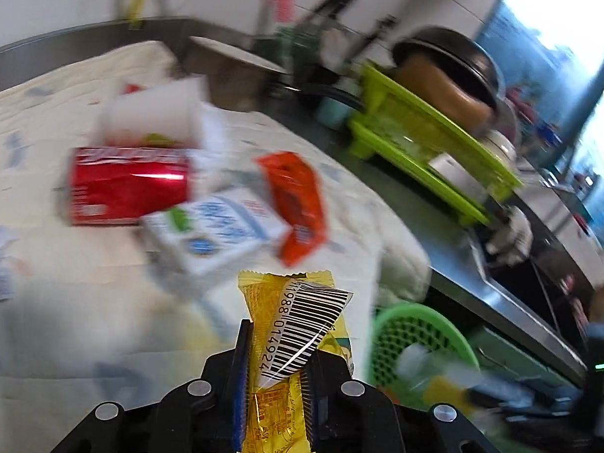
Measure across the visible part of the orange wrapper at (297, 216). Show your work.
Physical size ≈ 10.5 cm
Edges: (282, 151), (307, 255)
Apparent size = √((307 - 282)² + (255 - 151)²) = 107 px
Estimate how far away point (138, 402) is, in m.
0.164
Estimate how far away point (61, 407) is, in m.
0.137
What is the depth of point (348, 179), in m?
0.471
